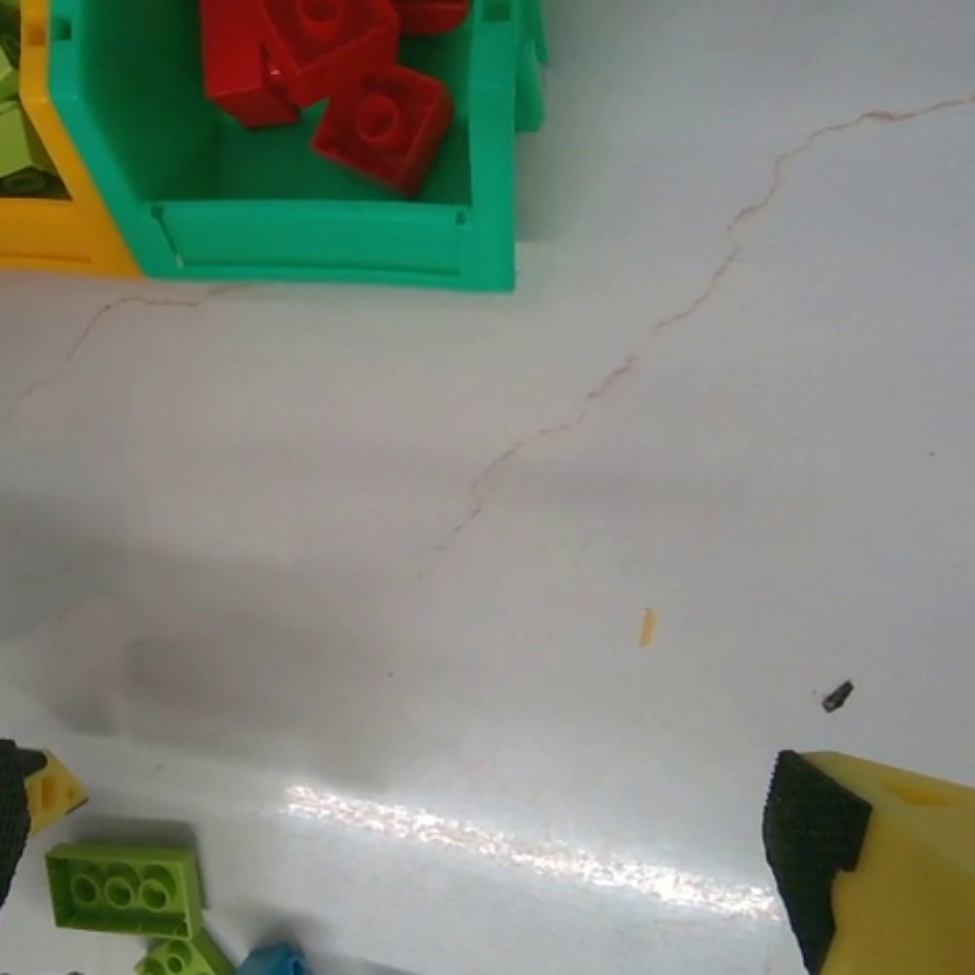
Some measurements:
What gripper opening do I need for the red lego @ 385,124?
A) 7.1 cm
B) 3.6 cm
B) 3.6 cm
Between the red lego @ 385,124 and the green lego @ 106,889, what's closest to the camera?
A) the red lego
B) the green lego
A) the red lego
